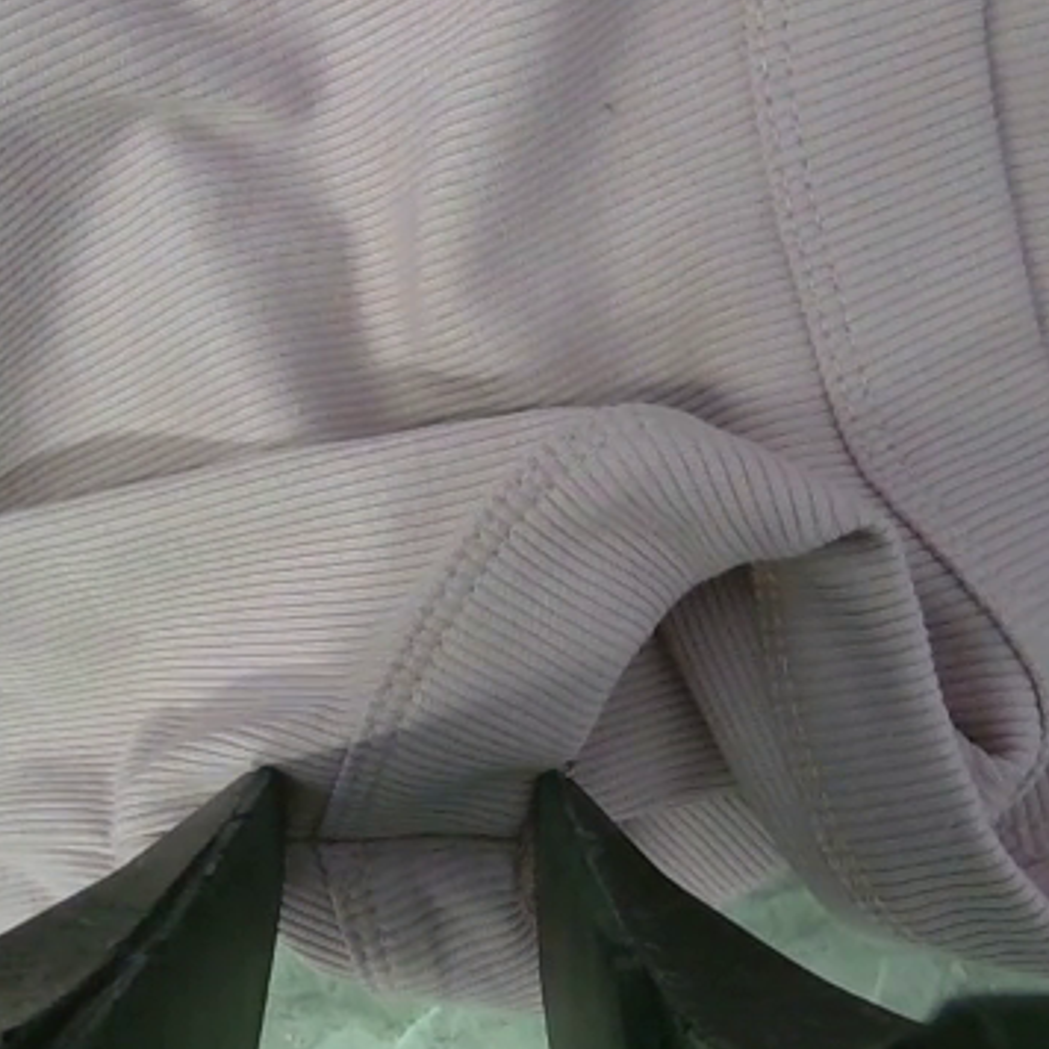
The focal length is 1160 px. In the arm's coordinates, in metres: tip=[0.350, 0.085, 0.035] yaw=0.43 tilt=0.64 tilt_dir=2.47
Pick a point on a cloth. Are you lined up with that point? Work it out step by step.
Cloth: at (779, 399)
Where the gripper would land if it went straight down: (403, 803)
Offset right in the image ≈ 0.041 m
Offset up in the image ≈ 0.049 m
Image right, in the arm's axes = (cos(yaw), sin(yaw)) = (cos(0.43), sin(0.43)) = (0.909, 0.417)
Image up, in the arm's axes = (-sin(yaw), cos(yaw)) = (-0.417, 0.909)
Move = offset right × image right + offset up × image up = 0.041 × (0.909, 0.417) + 0.049 × (-0.417, 0.909) = (0.017, 0.062) m
Goal = tip + move = (0.350, 0.085) + (0.017, 0.062) = (0.367, 0.147) m
Length of the move = √(0.017² + 0.062²) = 0.064 m
Lined up (within 0.02 m)? 0.064 ≥ 0.02, so no
